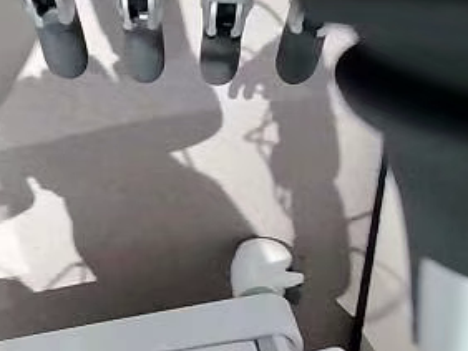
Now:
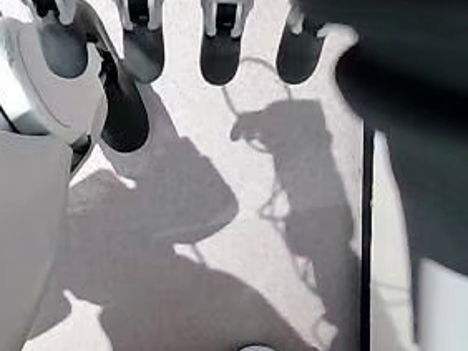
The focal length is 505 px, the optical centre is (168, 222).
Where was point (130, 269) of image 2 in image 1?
[137, 148]
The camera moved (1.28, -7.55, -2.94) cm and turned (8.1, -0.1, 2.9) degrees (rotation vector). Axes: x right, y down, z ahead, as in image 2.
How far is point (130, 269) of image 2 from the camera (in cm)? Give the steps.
Same point in image 1: (137, 148)
Lens distortion: small
Without the rotation = (137, 148) rotated by (-8.1, 0.1, -2.9) degrees = (136, 222)
Parallax in y = 222 − 269 = -47 px
Pixels from centre = 222 − 222 = 0 px
Depth = (focal length × move down − pixels from centre × move ahead) ÷ parallax = (505 × (-7.55) − 0 × (-2.94)) ÷ (-47) = (-3812.75 − 0) ÷ (-47) = -3812.75 ÷ (-47) = 81.1 cm
